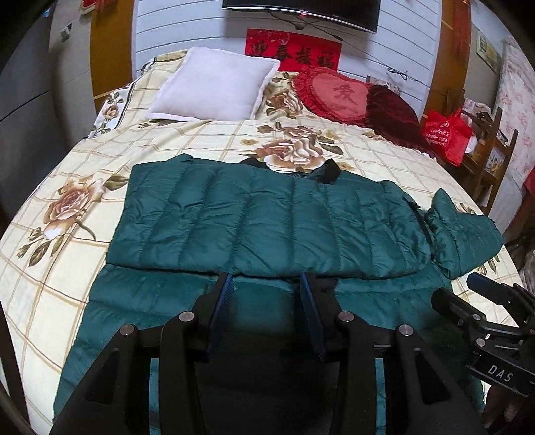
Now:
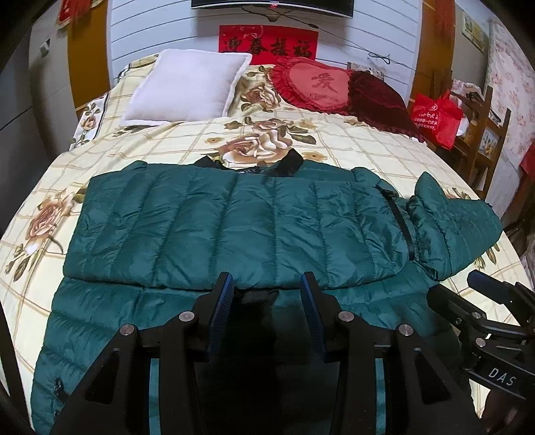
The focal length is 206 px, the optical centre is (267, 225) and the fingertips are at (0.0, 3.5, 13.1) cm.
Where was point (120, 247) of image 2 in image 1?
[186, 236]
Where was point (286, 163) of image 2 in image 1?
[328, 172]
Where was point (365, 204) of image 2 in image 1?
[396, 213]
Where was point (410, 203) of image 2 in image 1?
[428, 215]
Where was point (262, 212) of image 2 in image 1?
[320, 213]
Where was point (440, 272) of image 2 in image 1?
[452, 272]
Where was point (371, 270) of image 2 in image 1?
[404, 265]
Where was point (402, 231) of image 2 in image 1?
[426, 236]
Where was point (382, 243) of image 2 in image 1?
[410, 245]
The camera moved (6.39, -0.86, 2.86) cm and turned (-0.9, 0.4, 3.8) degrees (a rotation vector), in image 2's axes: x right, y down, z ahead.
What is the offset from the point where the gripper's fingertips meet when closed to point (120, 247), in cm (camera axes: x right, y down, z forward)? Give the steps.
Same point in image 1: (186, 236)
Lens distortion: too large to triangulate
Depth by eye ≈ 16.3 cm
Right of the camera ≈ -14.4 cm
Down from the camera ≈ 2.2 cm
Offset = (right, down, depth) − fingertips = (-14.4, 2.2, 16.3) − (0.0, 3.5, 13.1) = (-14.4, -1.3, 3.2) cm
Would closing now pinch that exact spot? no
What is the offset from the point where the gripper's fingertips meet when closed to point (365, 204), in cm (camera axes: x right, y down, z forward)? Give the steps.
Same point in image 1: (396, 213)
Lens distortion: too large to triangulate
Depth by eye ≈ 22.0 cm
Right of the camera ≈ 11.4 cm
Down from the camera ≈ -2.4 cm
Offset = (right, down, depth) − fingertips = (11.4, -2.4, 22.0) − (0.0, 3.5, 13.1) = (11.4, -5.9, 8.9) cm
Would closing now pinch that exact spot? no
